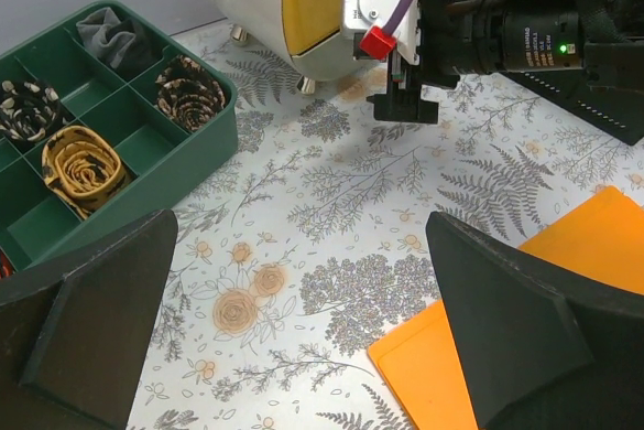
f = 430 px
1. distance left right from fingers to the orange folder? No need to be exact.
294 millimetres to the right.
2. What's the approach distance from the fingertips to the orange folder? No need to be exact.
132 millimetres.
